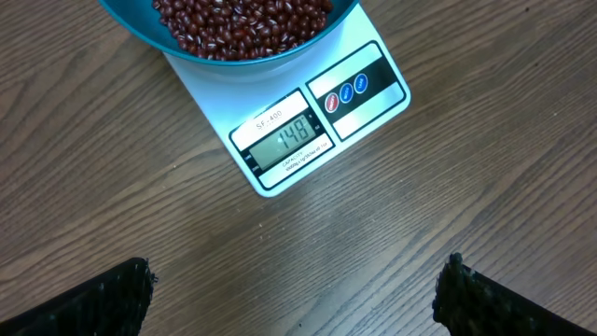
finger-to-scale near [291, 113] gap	16.7 centimeters.
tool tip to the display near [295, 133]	16.4 centimeters.
